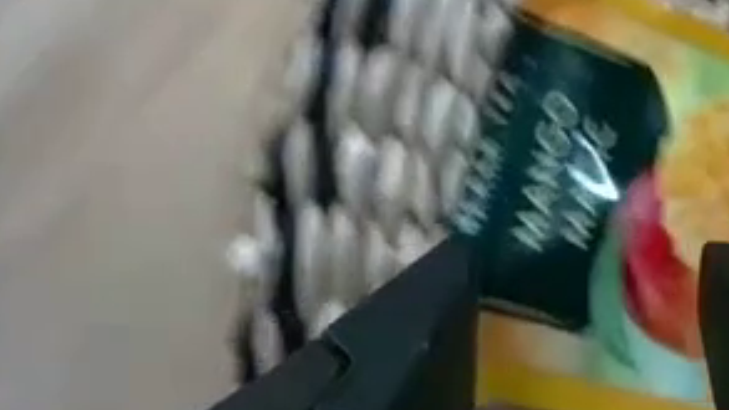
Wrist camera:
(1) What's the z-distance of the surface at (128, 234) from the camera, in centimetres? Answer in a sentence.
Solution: In camera coordinates, the surface at (128, 234) has a depth of 11.8 centimetres.
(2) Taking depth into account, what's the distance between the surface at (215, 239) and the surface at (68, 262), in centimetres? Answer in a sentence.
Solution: In the real scene, the surface at (215, 239) and the surface at (68, 262) are separated by 1.8 centimetres, point to point.
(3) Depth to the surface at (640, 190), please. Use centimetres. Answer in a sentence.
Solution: The surface at (640, 190) lies at roughly 12.3 centimetres from the camera.
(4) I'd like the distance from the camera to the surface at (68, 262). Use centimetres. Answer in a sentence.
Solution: The distance between the lens and the surface at (68, 262) is 11.7 centimetres.
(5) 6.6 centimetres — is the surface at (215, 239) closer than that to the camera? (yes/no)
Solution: no
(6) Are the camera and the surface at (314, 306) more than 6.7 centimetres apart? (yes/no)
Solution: yes
